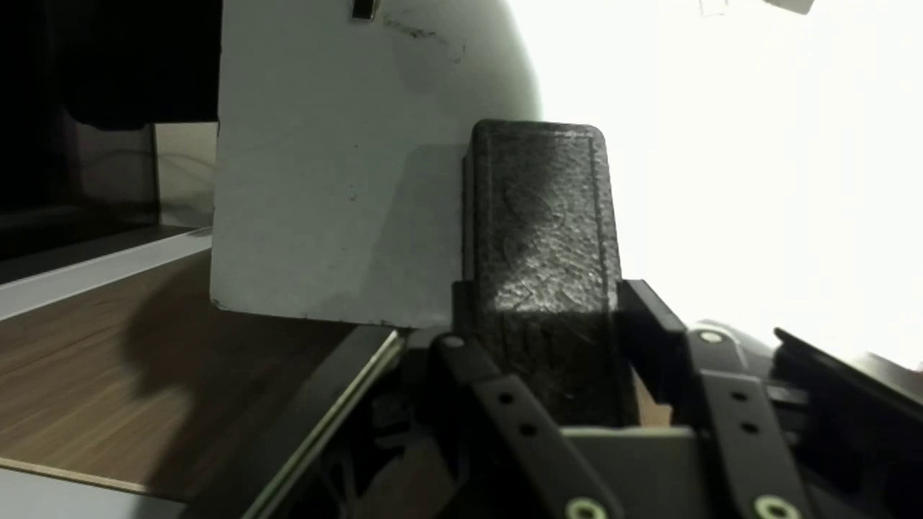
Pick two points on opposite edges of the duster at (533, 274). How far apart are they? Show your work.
Real size ≈ 5.1 cm
Edge pixels: (465, 282), (619, 265)
Apparent size = √((619 − 465)² + (282 − 265)²) = 155 px
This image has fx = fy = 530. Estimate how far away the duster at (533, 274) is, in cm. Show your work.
Distance from the camera = focal length × real size / apparent size = 530 × 5.1 / 155 = 17.4 cm
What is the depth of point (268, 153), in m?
0.248
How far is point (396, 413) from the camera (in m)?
0.116
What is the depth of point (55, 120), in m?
1.218
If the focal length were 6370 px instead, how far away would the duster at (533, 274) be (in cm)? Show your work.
Distance from the camera = focal length × real size / apparent size = 6370 × 5.1 / 155 = 209.6 cm
